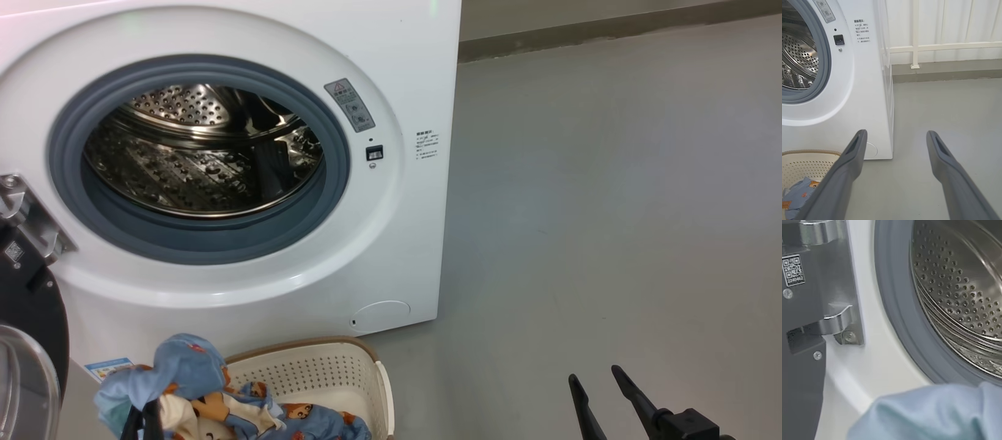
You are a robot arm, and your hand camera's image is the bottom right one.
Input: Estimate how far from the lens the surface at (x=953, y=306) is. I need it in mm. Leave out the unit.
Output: 627
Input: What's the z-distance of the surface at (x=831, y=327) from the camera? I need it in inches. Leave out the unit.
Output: 13.1
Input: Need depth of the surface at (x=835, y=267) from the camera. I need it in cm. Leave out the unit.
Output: 34.0
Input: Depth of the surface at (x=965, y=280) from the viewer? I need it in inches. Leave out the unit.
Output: 24.6
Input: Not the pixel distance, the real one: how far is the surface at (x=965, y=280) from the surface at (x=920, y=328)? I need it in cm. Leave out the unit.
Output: 29.9
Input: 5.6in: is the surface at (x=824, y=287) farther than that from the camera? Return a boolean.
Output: True
